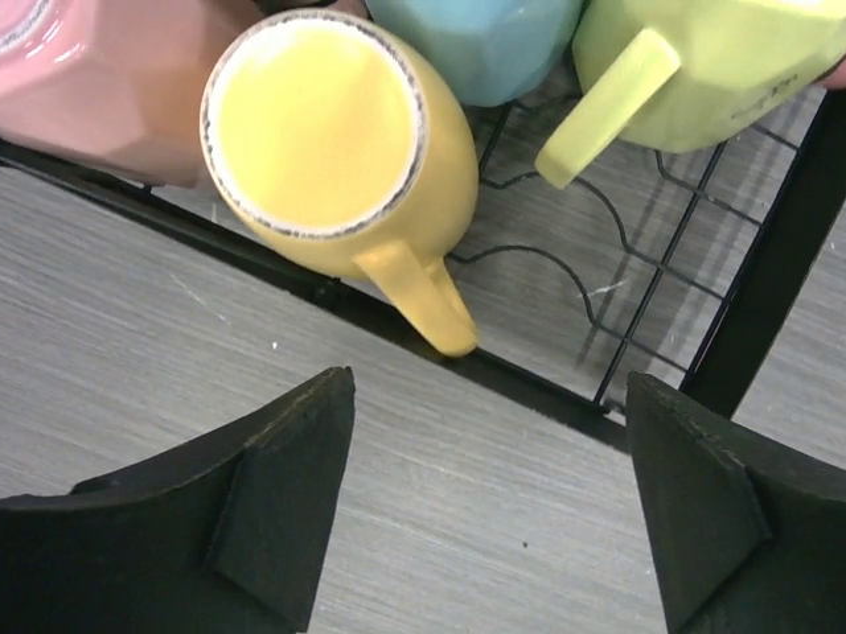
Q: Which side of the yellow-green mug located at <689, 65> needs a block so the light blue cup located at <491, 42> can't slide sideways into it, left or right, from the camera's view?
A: left
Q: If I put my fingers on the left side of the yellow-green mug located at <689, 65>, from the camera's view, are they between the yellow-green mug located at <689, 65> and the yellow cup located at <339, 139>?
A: yes
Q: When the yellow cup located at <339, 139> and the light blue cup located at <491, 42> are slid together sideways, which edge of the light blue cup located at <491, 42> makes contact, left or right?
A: left
